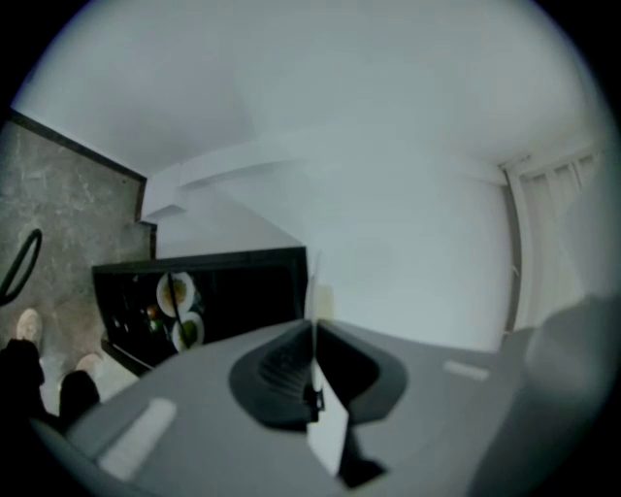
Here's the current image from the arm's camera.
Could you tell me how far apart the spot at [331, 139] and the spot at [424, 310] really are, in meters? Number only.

0.963

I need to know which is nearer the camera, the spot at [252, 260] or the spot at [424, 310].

spot at [252, 260]

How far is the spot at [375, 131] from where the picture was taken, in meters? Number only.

0.570

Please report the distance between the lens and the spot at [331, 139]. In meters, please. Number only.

0.592

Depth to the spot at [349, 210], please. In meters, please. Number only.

0.612

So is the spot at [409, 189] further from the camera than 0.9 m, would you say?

no

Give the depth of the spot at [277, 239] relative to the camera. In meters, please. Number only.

0.619

